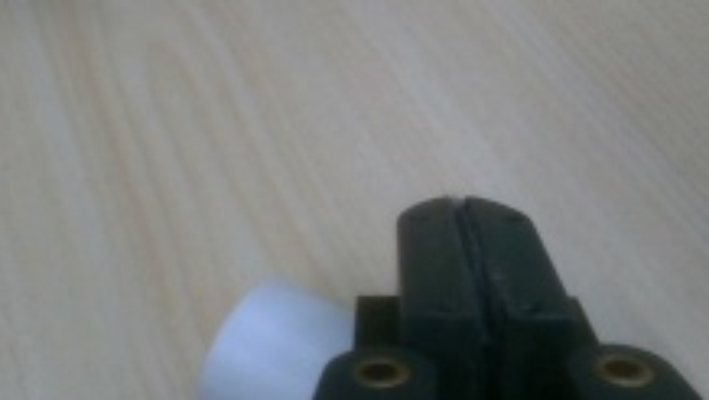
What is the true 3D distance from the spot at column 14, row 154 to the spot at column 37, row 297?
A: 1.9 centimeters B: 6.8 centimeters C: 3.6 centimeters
C
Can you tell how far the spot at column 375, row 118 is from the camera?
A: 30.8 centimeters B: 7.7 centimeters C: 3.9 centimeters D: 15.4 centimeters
D
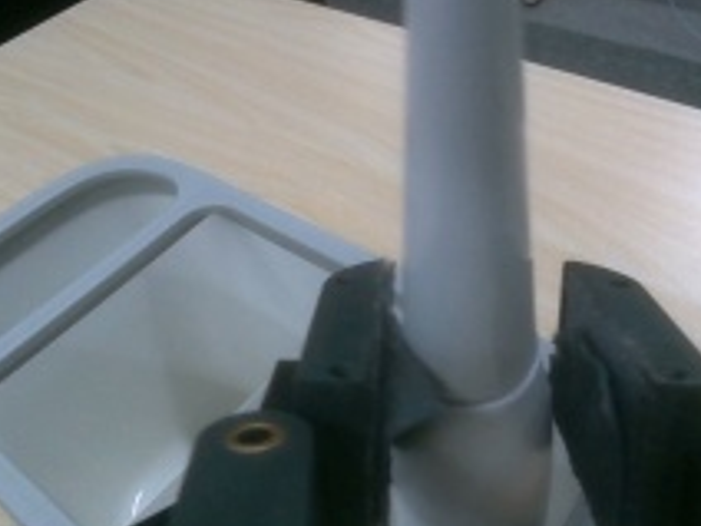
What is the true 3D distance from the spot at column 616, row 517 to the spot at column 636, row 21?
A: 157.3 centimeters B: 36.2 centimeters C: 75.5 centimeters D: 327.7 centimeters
A
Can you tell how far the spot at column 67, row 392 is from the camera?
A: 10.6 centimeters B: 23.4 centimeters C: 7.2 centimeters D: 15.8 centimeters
D
